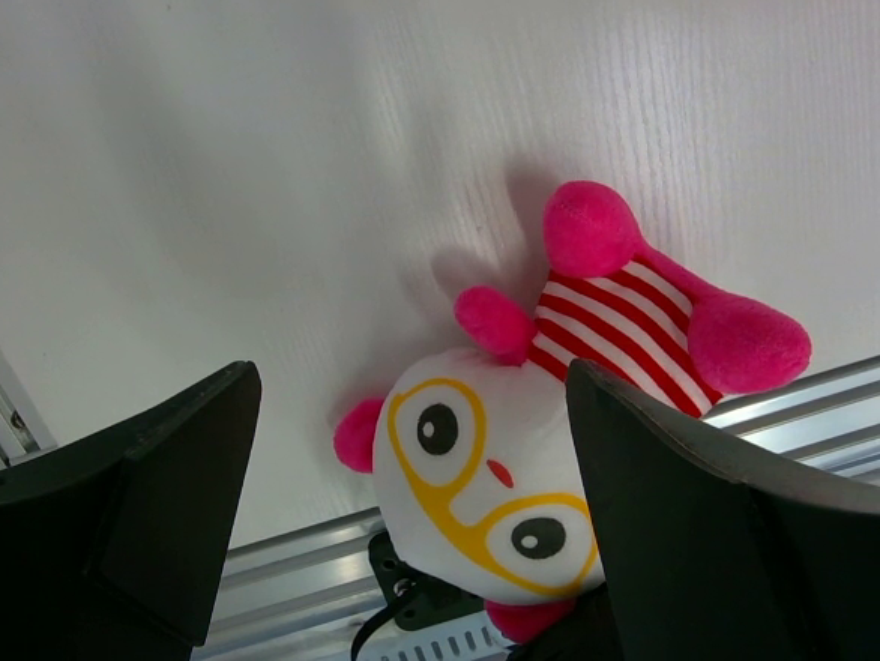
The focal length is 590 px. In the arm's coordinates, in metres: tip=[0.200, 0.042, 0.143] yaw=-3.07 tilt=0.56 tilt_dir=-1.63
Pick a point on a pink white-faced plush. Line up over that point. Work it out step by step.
Pink white-faced plush: at (467, 454)
Where the gripper would land: (392, 255)
Gap right in the image ≈ 0.025 m
Gap up in the image ≈ -0.064 m
Image right, in the arm's axes = (cos(yaw), sin(yaw)) = (cos(-3.07), sin(-3.07)) = (-0.997, -0.072)
Image up, in the arm's axes = (-sin(yaw), cos(yaw)) = (0.072, -0.997)
Move = gap right * image right + gap up * image up = 0.025 * (-0.997, -0.072) + (-0.064) * (0.072, -0.997) = (-0.030, 0.062) m
Goal = tip + move = (0.200, 0.042) + (-0.030, 0.062) = (0.170, 0.104) m
Distance to move = sqrt((-0.030)^2 + 0.062^2) = 0.069 m
Lined up before moving (within 0.02 m)? 0.069 >= 0.02, so no
